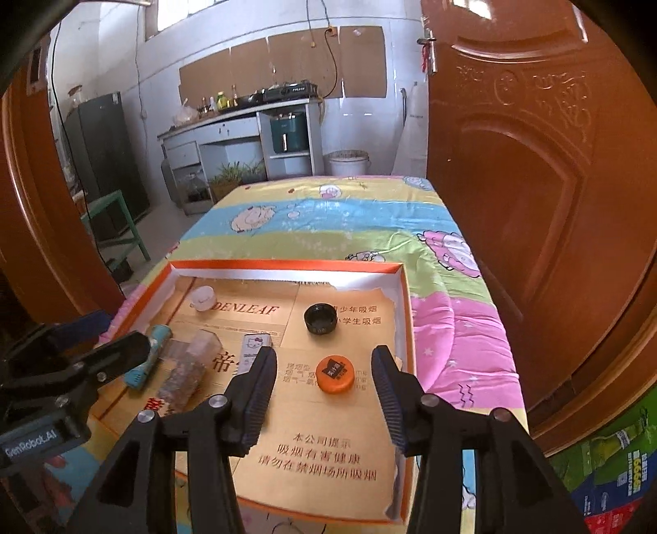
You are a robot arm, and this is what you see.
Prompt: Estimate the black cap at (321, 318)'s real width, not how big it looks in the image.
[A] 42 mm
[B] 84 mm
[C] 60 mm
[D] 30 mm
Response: D

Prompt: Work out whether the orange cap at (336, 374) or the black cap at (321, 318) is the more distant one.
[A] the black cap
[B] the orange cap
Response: A

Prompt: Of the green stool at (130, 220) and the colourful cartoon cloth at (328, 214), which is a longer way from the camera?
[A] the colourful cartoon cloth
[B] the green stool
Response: B

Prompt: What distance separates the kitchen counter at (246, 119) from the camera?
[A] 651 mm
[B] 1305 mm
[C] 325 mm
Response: B

